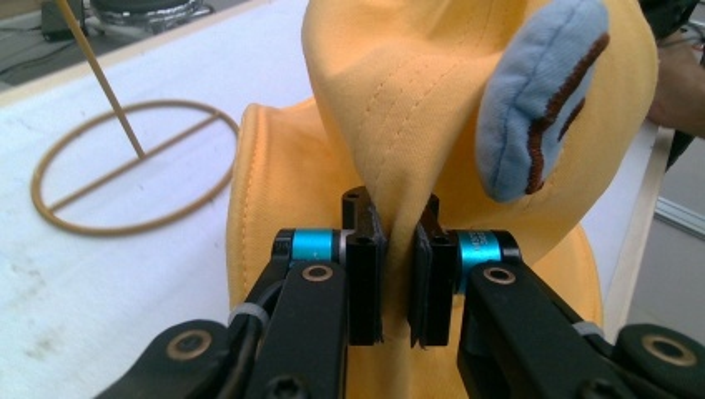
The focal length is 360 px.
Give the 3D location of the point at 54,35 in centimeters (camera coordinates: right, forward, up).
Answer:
(-142.8, 171.3, 78.4)

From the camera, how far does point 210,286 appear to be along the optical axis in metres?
0.225

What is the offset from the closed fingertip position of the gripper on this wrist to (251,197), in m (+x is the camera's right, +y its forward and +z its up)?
(-0.049, 0.029, 0.008)

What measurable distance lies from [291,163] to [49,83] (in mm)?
403

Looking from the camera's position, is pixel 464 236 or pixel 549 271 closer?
pixel 464 236

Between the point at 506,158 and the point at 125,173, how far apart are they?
0.974ft

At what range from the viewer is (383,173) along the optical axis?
0.097 metres

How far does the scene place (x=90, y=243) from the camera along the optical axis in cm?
24.2

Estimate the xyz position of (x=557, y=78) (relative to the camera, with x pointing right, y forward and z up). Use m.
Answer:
(0.044, 0.077, 0.026)

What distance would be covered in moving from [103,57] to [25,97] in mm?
120

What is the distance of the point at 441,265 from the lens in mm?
79

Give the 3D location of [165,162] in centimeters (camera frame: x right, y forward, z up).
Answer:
(-15.5, 29.7, 3.1)

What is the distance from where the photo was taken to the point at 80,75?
1.246 ft

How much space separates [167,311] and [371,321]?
0.178m

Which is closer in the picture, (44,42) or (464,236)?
(464,236)

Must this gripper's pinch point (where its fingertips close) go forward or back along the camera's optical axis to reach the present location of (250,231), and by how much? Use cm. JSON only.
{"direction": "forward", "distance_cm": 2.0}

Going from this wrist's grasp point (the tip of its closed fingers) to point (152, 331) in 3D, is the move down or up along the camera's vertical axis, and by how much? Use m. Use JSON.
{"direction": "down", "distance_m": 0.068}

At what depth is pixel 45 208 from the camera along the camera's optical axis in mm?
258

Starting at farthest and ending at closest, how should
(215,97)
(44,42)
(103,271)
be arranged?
1. (44,42)
2. (215,97)
3. (103,271)

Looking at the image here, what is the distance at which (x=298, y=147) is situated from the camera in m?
0.172

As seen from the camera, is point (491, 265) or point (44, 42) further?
point (44, 42)

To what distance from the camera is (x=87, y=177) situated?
28.4cm

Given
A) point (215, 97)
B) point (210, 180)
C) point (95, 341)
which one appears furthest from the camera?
point (215, 97)

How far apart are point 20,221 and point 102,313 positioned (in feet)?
0.357

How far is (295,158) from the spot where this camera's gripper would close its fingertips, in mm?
71

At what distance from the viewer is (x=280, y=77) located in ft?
1.271

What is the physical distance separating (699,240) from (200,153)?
146.8cm
